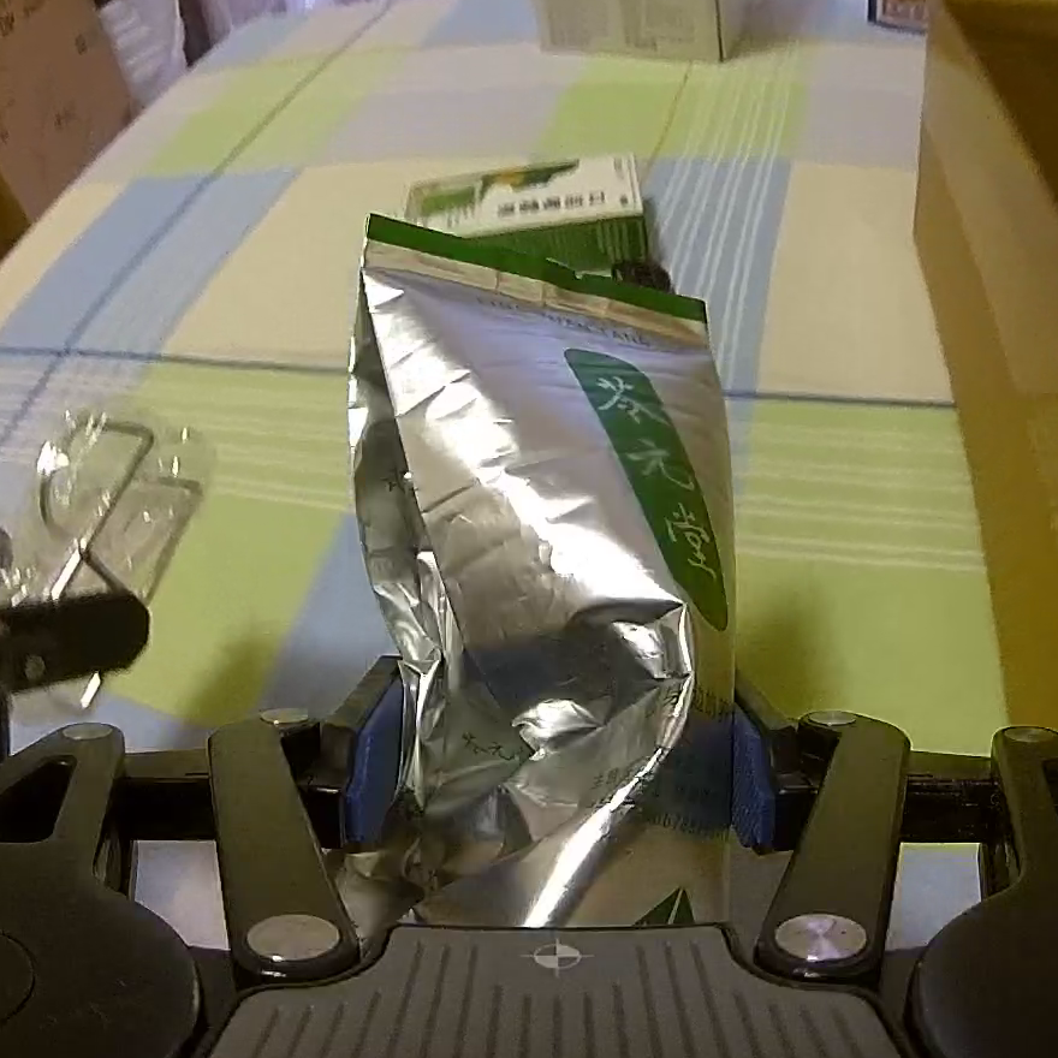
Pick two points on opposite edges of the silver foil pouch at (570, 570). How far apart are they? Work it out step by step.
Actual span ≈ 5.2 cm
Opposite edges: (369, 573), (731, 568)
Apparent span = √((731 - 369)² + (573 - 568)²) = 362 px
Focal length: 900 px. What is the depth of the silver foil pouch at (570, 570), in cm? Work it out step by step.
Distance from the camera = focal length · actual span / apparent span = 900 · 5.2 / 362 = 12.9 cm
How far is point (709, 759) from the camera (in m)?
0.11
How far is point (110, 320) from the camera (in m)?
0.45
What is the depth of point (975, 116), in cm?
24.5
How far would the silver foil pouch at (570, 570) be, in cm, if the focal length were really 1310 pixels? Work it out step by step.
Distance from the camera = focal length · actual span / apparent span = 1310 · 5.2 / 362 = 18.8 cm
